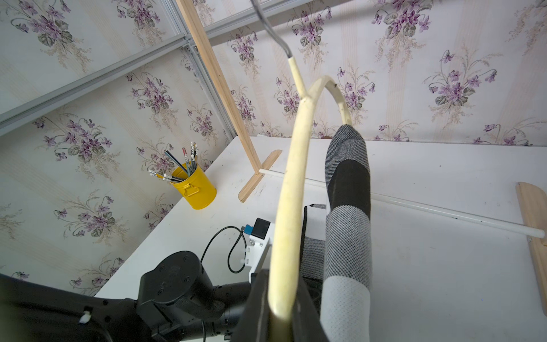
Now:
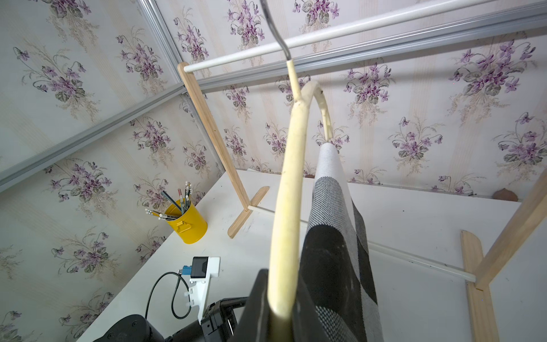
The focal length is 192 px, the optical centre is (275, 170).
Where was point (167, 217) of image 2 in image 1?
[173, 178]
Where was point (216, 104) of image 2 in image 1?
[220, 59]
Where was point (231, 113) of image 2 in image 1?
[237, 69]
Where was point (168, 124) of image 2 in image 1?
[169, 82]
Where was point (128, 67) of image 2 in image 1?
[119, 10]
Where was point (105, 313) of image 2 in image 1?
[115, 277]
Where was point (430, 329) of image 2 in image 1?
[483, 291]
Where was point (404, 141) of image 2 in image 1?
[444, 83]
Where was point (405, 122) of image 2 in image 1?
[448, 57]
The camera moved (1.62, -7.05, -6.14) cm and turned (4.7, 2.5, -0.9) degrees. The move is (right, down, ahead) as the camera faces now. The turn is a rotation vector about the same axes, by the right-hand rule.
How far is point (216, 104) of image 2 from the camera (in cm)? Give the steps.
In image 1: (220, 59)
Lens distortion: small, but non-square pixels can throw off triangulation
Depth by eye ≈ 79.5 cm
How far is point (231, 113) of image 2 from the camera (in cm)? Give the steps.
In image 1: (237, 69)
Lens distortion: small, but non-square pixels can throw off triangulation
Depth by eye ≈ 79.0 cm
